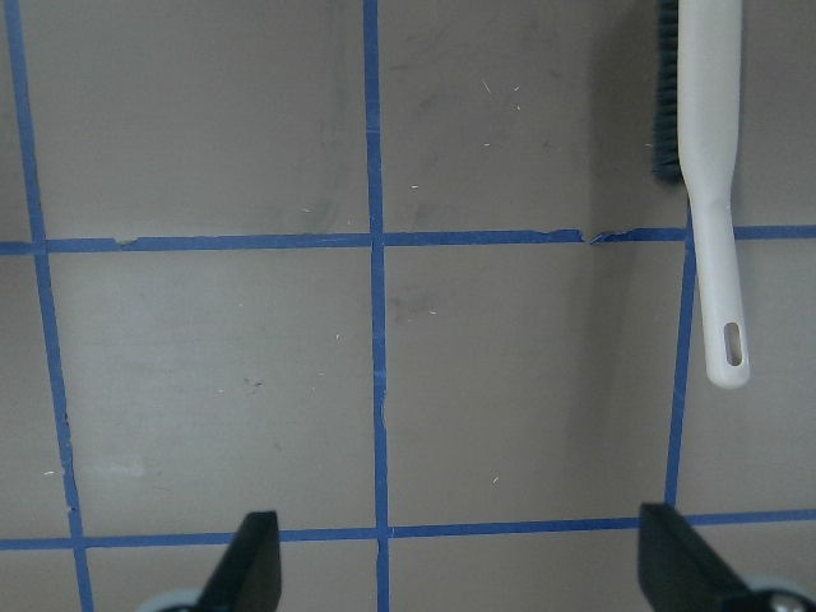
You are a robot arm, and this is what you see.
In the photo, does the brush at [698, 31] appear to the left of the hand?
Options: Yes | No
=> No
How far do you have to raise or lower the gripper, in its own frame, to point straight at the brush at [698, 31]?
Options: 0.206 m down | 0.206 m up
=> 0.206 m up
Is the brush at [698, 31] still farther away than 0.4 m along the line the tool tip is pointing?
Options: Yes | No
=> No
